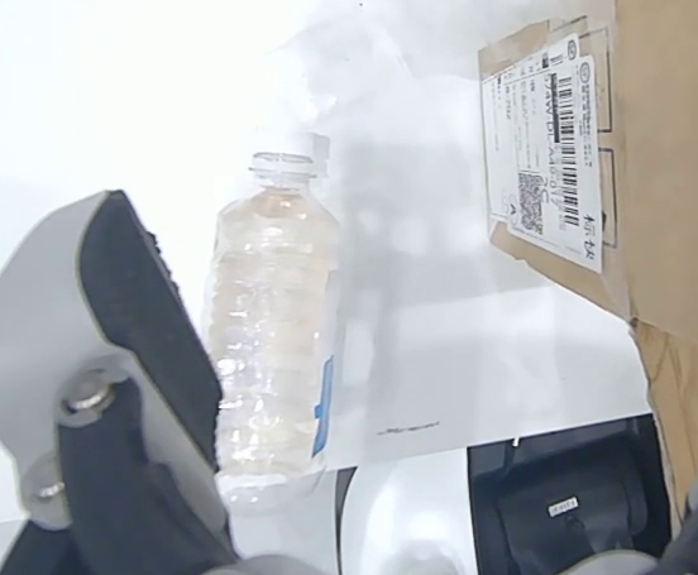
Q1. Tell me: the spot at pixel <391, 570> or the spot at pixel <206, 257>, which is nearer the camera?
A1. the spot at pixel <206, 257>

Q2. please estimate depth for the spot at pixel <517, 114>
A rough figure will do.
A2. ~26 cm

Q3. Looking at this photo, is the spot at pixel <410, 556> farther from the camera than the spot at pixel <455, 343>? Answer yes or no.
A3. yes

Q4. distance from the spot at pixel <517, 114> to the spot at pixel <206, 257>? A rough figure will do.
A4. ~18 cm

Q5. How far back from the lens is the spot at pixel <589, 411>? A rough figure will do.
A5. ~38 cm

